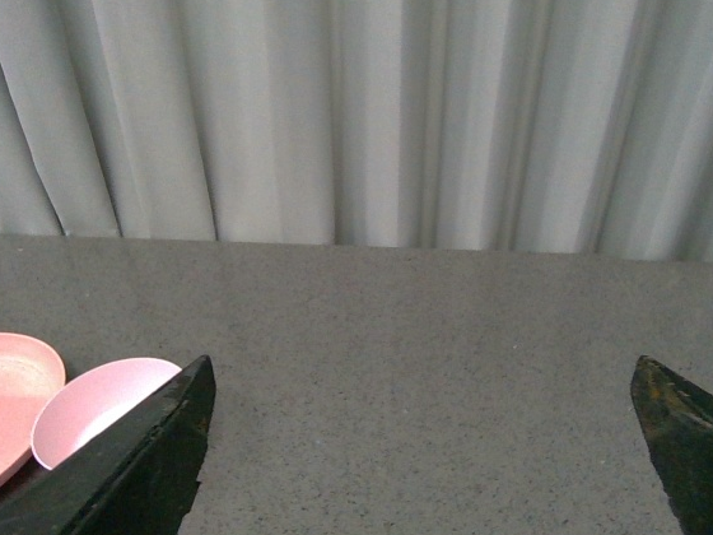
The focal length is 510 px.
[INFO] fingers to the plate at [97, 398] forward along the gripper's pointing direction: 246mm
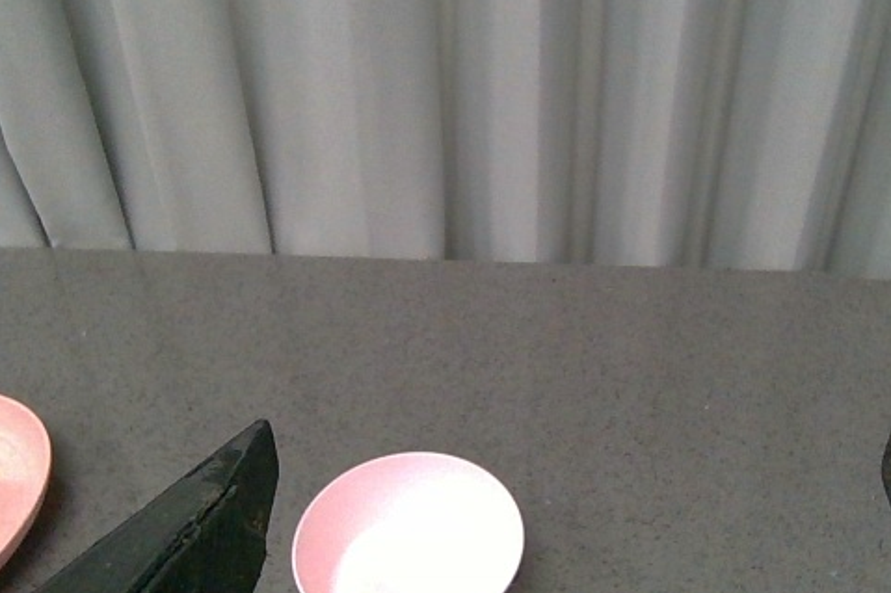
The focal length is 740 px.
[INFO] fingers to the bowl at [412, 541] forward along the gripper's pointing direction: 224mm
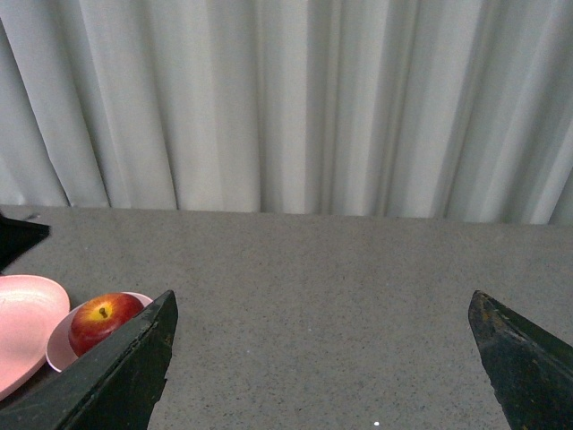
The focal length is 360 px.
[INFO] fingers to the apple forward along the gripper's pointing direction: 207mm
